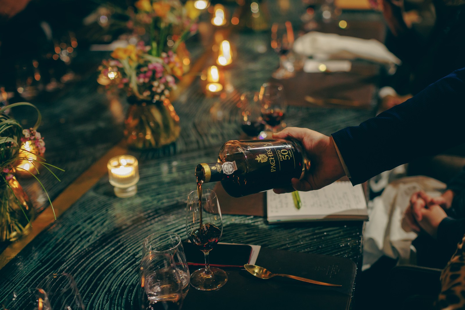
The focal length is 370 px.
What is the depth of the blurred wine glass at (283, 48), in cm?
209.0
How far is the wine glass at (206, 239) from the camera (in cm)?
89.4
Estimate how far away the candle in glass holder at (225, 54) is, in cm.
222.3
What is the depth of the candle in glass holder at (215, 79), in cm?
197.7
